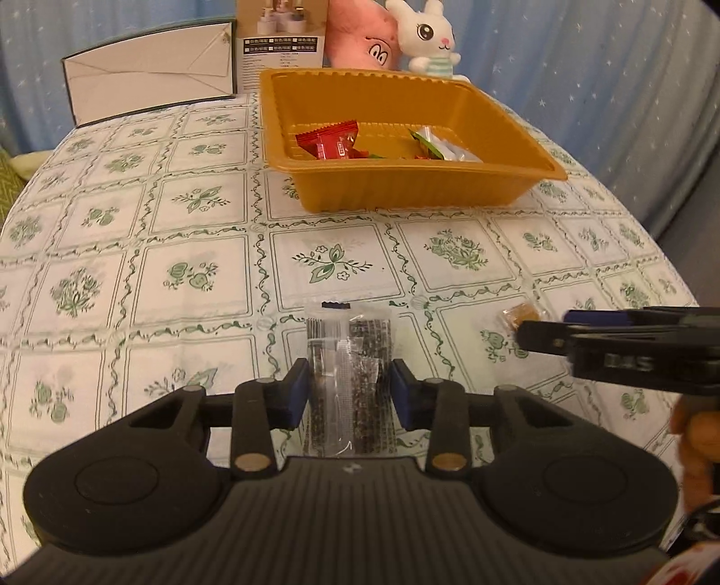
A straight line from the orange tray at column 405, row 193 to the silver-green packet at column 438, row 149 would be 9 centimeters long.
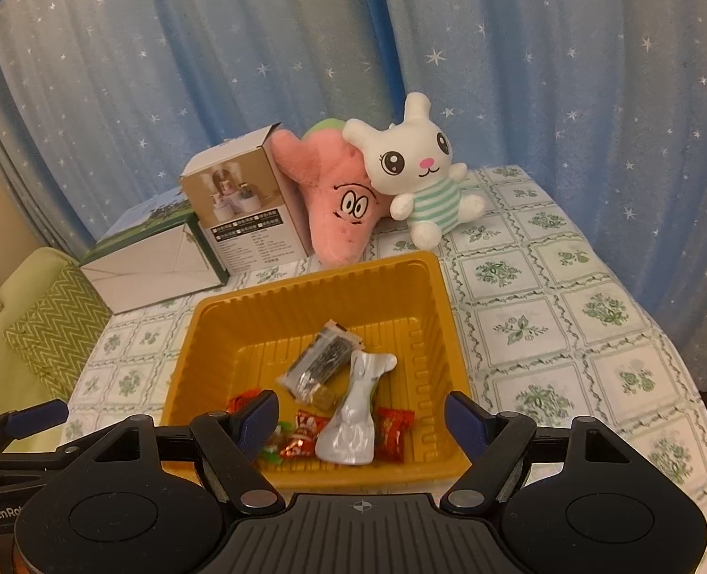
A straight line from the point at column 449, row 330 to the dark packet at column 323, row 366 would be 13 centimeters long.
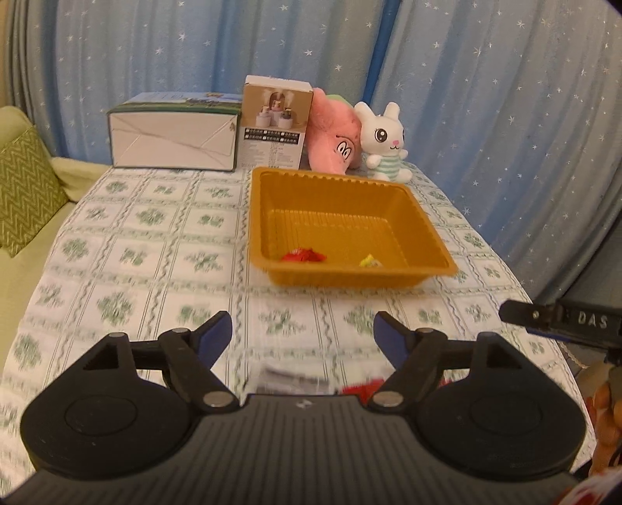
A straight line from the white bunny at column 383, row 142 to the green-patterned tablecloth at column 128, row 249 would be 50 centimeters long.
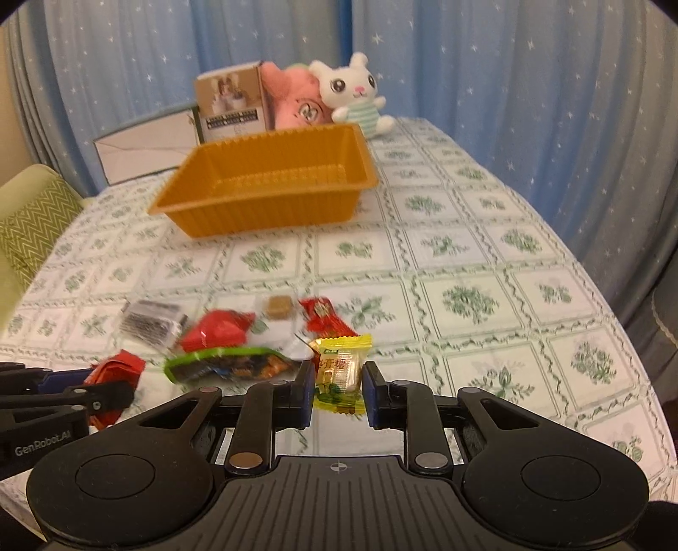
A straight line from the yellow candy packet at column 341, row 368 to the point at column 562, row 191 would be 105 centimeters long.
